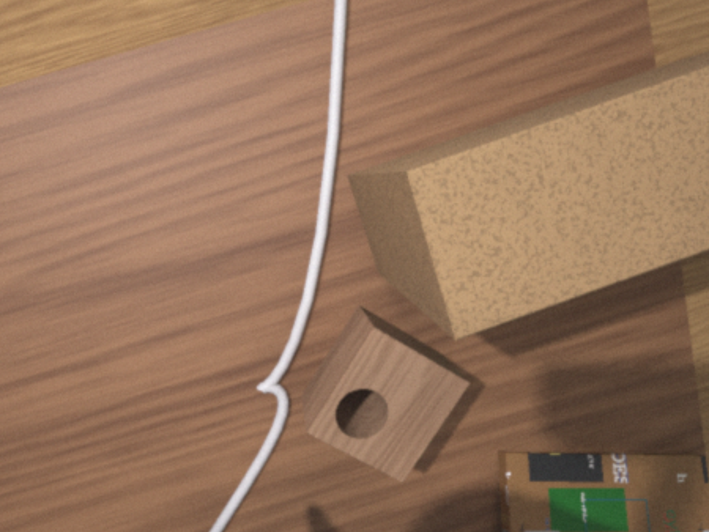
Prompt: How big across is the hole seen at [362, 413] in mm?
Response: 27 mm

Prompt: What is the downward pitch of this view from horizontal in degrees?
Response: 77 degrees

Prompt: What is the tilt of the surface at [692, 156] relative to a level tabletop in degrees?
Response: 0 degrees

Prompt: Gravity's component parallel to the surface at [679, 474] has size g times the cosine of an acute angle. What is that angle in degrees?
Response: 65 degrees

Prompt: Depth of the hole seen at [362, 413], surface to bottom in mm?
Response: 44 mm

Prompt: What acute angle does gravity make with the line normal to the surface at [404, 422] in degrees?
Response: 0 degrees

